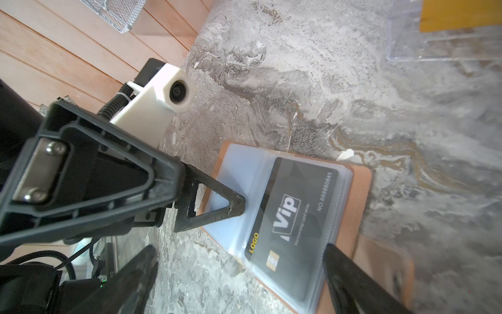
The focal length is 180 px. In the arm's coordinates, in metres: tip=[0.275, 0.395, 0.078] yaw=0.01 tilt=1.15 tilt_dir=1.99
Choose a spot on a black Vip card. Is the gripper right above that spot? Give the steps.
Black Vip card: at (290, 217)
Going straight down, the gripper lands at: (285, 256)
Offset right in the image: about 0.009 m
Offset up in the image: about 0.024 m
Image right, in the arm's axes = (cos(yaw), sin(yaw)) = (cos(0.01), sin(0.01)) = (1.000, 0.010)
Image up, in the arm's axes = (-sin(yaw), cos(yaw)) = (-0.010, 1.000)
Move = offset right * image right + offset up * image up = 0.009 * (1.000, 0.010) + 0.024 * (-0.010, 1.000) = (0.009, 0.024) m
Goal = tip + move = (0.275, 0.395) + (0.009, 0.024) = (0.284, 0.419) m
Length of the move = sqrt(0.009^2 + 0.024^2) = 0.026 m
Lined up (within 0.02 m)? 0.026 >= 0.02, so no
